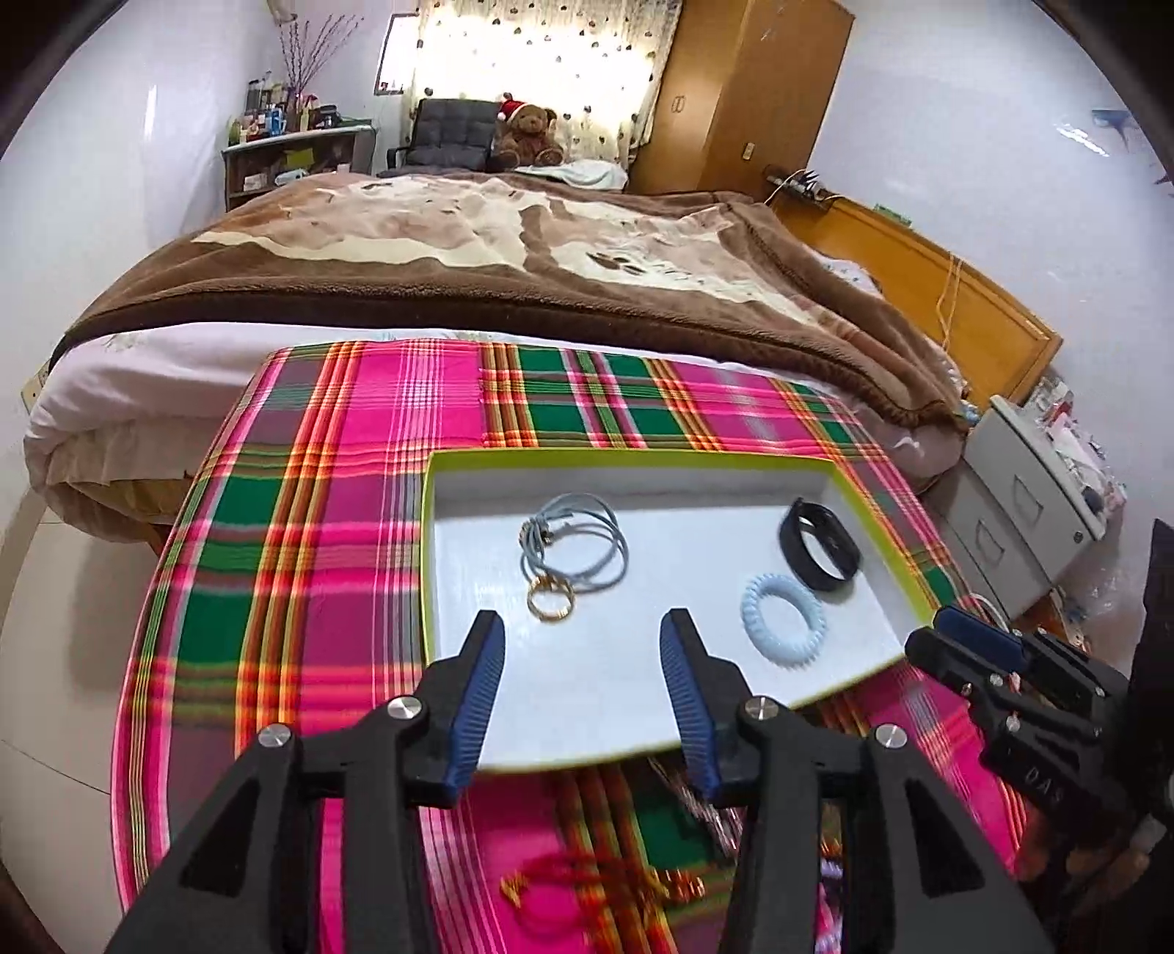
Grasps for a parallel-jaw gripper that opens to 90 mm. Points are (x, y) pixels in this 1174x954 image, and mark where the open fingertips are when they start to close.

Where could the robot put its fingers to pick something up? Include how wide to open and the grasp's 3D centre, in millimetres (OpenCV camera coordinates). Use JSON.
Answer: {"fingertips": [[570, 739], [582, 802]], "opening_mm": 26, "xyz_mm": [-1, 98, 147]}

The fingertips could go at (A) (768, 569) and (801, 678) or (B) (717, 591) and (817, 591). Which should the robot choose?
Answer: A

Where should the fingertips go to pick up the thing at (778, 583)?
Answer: [[770, 558], [798, 693]]

